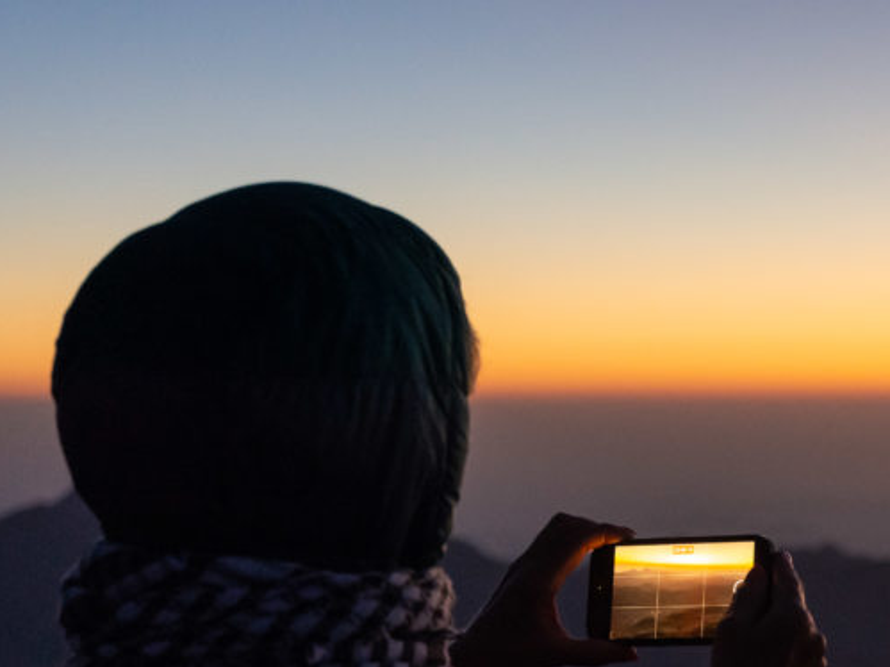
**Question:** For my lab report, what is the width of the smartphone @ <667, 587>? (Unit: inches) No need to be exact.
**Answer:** Close to 3 in.

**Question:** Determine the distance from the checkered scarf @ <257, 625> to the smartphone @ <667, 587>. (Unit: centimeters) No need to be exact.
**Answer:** My estimate is 52 cm.

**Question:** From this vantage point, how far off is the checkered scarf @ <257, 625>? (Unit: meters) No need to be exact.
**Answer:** Approximately 1.23 m.

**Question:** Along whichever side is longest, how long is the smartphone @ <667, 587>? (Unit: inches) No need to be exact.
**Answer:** Estimated 6 in.

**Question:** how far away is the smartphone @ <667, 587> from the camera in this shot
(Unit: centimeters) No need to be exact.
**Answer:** Depth: 170 cm.

